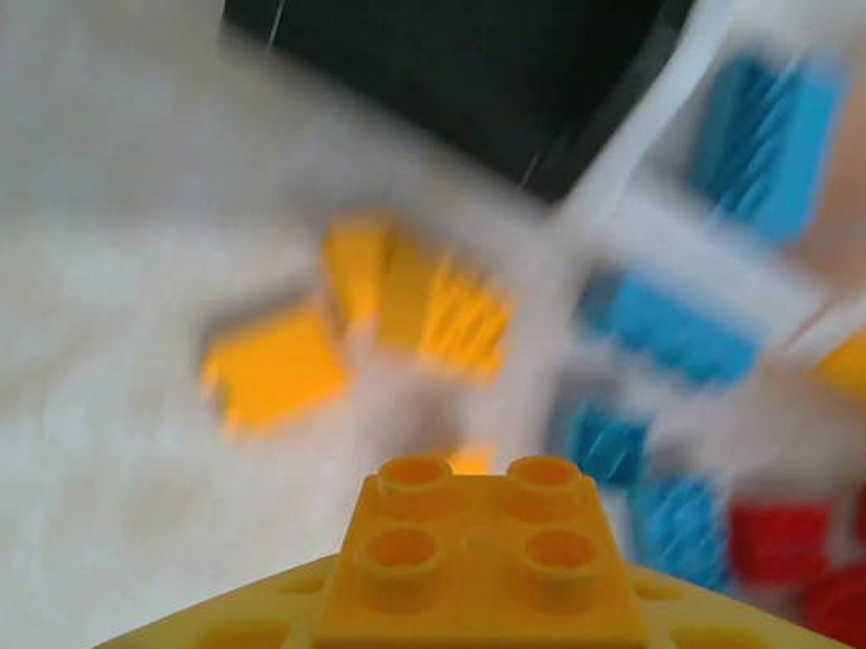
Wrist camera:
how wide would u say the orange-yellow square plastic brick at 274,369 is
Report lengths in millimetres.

40 millimeters

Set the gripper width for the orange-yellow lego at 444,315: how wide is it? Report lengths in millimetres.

33 millimeters

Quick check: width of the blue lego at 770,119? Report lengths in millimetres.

51 millimeters

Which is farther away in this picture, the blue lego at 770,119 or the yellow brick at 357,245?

the blue lego

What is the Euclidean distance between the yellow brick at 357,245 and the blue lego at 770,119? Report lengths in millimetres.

171 millimeters

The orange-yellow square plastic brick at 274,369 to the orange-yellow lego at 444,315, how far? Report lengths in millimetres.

57 millimeters

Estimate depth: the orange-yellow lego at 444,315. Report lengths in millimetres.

197 millimeters

